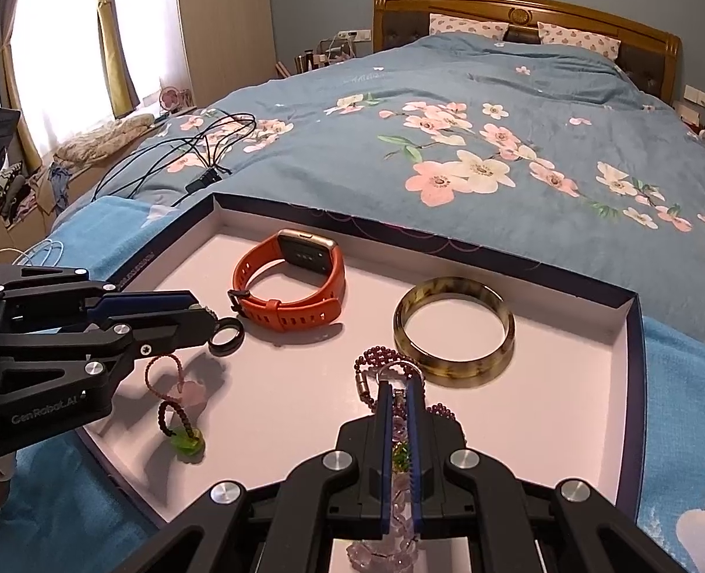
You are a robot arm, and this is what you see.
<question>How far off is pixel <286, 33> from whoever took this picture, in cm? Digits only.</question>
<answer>224.4</answer>
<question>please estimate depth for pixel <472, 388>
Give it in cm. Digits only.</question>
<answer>15.3</answer>
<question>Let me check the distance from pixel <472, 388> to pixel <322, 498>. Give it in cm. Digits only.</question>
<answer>10.8</answer>
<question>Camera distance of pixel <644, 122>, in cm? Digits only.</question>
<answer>79.3</answer>
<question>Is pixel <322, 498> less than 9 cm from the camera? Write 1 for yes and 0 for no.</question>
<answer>1</answer>
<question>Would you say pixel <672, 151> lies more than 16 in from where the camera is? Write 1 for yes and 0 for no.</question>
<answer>1</answer>
